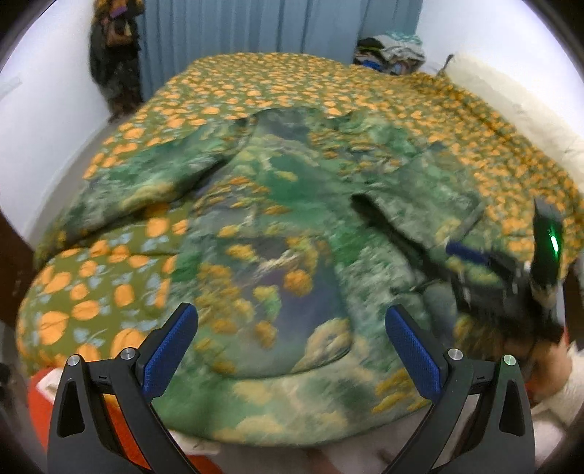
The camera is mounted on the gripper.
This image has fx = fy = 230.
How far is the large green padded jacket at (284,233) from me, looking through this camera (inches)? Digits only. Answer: 10.8
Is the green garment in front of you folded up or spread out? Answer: Mostly spread out
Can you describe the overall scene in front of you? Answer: A large green garment with a leaf-like pattern lies across a surface covered in yellow and green patterned fabric. My dark gripper fingers are at the bottom of the view, and another dark gripper-like device is on the right with a hand near it. Pale curtains or walls and a blue-grey area are in the background.
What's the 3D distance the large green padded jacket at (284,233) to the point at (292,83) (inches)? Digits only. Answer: 32.0
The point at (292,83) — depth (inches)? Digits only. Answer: 30.2
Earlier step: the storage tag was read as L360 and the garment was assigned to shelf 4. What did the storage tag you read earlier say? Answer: The storage tag said L360.
